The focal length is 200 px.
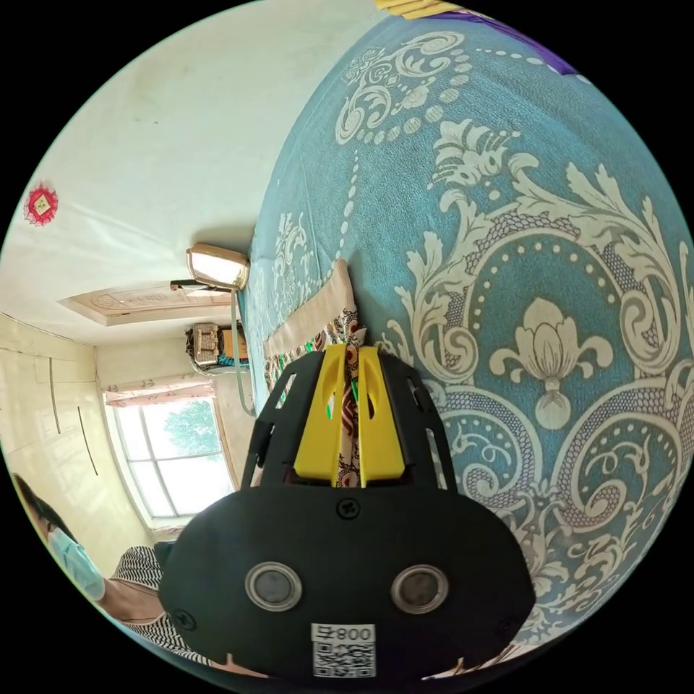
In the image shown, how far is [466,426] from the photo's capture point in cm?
13.0

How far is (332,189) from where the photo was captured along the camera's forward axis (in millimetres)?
261

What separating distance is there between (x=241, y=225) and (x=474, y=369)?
4.038 feet

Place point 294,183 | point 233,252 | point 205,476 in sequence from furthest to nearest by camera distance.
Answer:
point 205,476
point 233,252
point 294,183

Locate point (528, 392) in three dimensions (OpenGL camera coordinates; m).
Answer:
(0.107, -0.025, -0.091)

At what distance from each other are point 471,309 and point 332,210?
262 mm

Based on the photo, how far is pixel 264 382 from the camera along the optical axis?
982mm

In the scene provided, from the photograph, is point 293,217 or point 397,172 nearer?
point 397,172

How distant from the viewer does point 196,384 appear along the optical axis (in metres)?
3.101

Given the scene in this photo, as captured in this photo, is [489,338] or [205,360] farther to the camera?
[205,360]

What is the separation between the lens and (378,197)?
18.1 centimetres

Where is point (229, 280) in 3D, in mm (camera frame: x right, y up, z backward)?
(-898, 525, -1298)

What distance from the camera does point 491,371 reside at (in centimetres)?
11.2

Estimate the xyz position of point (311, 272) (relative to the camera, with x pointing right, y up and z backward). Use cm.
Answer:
(-7.1, 14.5, -35.0)

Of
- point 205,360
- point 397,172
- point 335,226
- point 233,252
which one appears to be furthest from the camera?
point 205,360

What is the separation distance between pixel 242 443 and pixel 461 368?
4424 millimetres

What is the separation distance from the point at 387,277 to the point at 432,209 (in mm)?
76

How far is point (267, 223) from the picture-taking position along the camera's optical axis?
657 millimetres

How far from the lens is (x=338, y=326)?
246 millimetres

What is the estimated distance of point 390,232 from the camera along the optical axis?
17.3 cm

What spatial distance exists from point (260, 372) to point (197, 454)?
3942mm

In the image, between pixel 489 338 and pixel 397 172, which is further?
pixel 397 172

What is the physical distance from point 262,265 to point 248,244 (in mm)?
524
